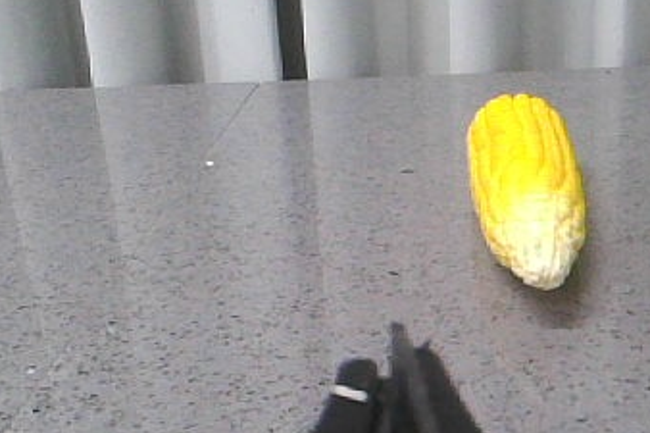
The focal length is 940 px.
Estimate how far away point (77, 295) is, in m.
0.40
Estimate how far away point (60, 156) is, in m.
0.59
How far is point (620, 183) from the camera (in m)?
0.49
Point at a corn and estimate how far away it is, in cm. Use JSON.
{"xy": [527, 189], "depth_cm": 37.7}
